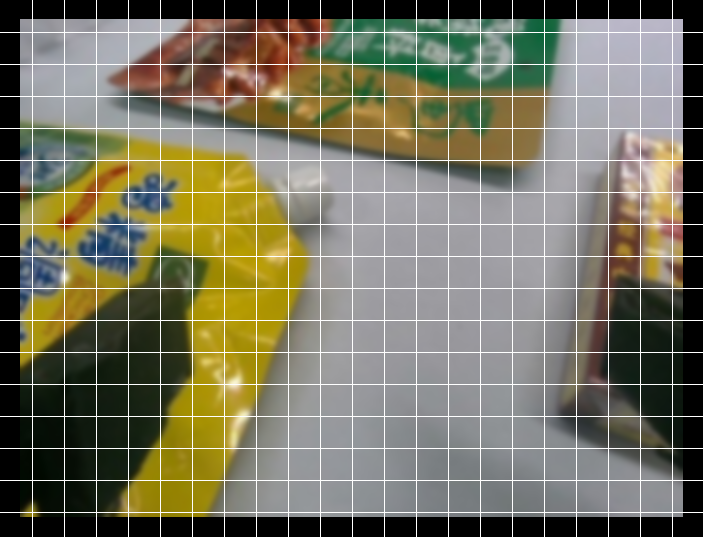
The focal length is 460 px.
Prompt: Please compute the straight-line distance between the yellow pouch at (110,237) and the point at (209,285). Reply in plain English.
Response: Around 4.0 cm, point to point.

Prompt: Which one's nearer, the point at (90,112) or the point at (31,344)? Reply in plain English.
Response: The nearer one is the point at (31,344).

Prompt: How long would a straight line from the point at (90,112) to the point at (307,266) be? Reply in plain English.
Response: Estimated: 17.4 cm.

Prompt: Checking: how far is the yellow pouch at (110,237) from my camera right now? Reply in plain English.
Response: The yellow pouch at (110,237) sits about 16.1 cm away.

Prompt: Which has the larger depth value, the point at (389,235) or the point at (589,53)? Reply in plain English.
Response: The point at (589,53), it's more distant.

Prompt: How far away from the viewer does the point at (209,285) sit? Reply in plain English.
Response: Approximately 15.7 cm.

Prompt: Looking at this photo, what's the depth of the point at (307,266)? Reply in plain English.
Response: Depth: 17.0 cm.

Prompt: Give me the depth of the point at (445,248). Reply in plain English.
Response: That's 18.6 cm.

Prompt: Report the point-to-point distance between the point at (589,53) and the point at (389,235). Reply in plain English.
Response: 18.3 cm or so.

